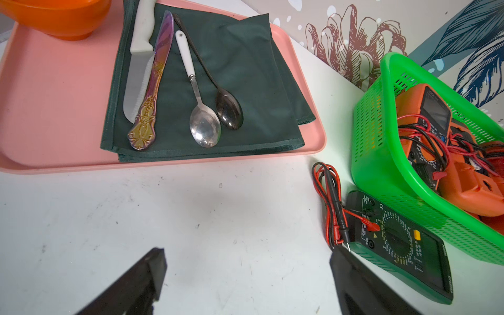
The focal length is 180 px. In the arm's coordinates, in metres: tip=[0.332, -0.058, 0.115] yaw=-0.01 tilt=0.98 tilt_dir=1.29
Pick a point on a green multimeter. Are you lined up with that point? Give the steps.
Green multimeter: at (403, 248)
Going straight down, the gripper lands at: (211, 250)
Gap right in the picture ≈ 0.251 m
Gap up in the picture ≈ 0.000 m
Picture right, in the arm's axes = (cos(yaw), sin(yaw)) = (cos(-0.01), sin(-0.01)) = (1.000, -0.010)
Picture up, in the arm's axes = (-sin(yaw), cos(yaw)) = (0.010, 1.000)
Move = gap right × picture right + gap up × picture up = 0.251 × (1.000, -0.010) + 0.000 × (0.010, 1.000) = (0.251, -0.003) m
New position = tip + move = (0.332, -0.058) + (0.251, -0.003) = (0.583, -0.061) m
Length of the move = √(0.251² + (-0.003)²) = 0.251 m
Lined up (within 0.02 m)? 0.251 ≥ 0.02, so no
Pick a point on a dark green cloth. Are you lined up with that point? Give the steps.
Dark green cloth: at (237, 47)
Going straight down, the gripper lands at: (211, 250)
Gap right in the picture ≈ 0.014 m
Gap up in the picture ≈ 0.283 m
Picture right, in the arm's axes = (cos(yaw), sin(yaw)) = (cos(-0.01), sin(-0.01)) = (1.000, -0.010)
Picture up, in the arm's axes = (-sin(yaw), cos(yaw)) = (0.010, 1.000)
Move = gap right × picture right + gap up × picture up = 0.014 × (1.000, -0.010) + 0.283 × (0.010, 1.000) = (0.017, 0.283) m
New position = tip + move = (0.332, -0.058) + (0.017, 0.283) = (0.349, 0.225) m
Length of the move = √(0.017² + 0.283²) = 0.284 m
Lined up (within 0.02 m)? 0.284 ≥ 0.02, so no
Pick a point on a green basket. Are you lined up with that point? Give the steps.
Green basket: at (384, 174)
Going straight down, the gripper lands at: (211, 250)
Gap right in the picture ≈ 0.205 m
Gap up in the picture ≈ 0.081 m
Picture right, in the arm's axes = (cos(yaw), sin(yaw)) = (cos(-0.01), sin(-0.01)) = (1.000, -0.010)
Picture up, in the arm's axes = (-sin(yaw), cos(yaw)) = (0.010, 1.000)
Move = gap right × picture right + gap up × picture up = 0.205 × (1.000, -0.010) + 0.081 × (0.010, 1.000) = (0.206, 0.079) m
New position = tip + move = (0.332, -0.058) + (0.206, 0.079) = (0.538, 0.021) m
Length of the move = √(0.206² + 0.079²) = 0.221 m
Lined up (within 0.02 m)? 0.221 ≥ 0.02, so no
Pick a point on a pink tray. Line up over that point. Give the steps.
Pink tray: at (55, 73)
Going straight down, the gripper lands at: (211, 250)
Gap right in the picture ≈ -0.185 m
Gap up in the picture ≈ 0.160 m
Picture right, in the arm's axes = (cos(yaw), sin(yaw)) = (cos(-0.01), sin(-0.01)) = (1.000, -0.010)
Picture up, in the arm's axes = (-sin(yaw), cos(yaw)) = (0.010, 1.000)
Move = gap right × picture right + gap up × picture up = -0.185 × (1.000, -0.010) + 0.160 × (0.010, 1.000) = (-0.183, 0.162) m
New position = tip + move = (0.332, -0.058) + (-0.183, 0.162) = (0.149, 0.104) m
Length of the move = √((-0.183)² + 0.162²) = 0.244 m
Lined up to begin with (within 0.02 m)? 0.244 ≥ 0.02, so no
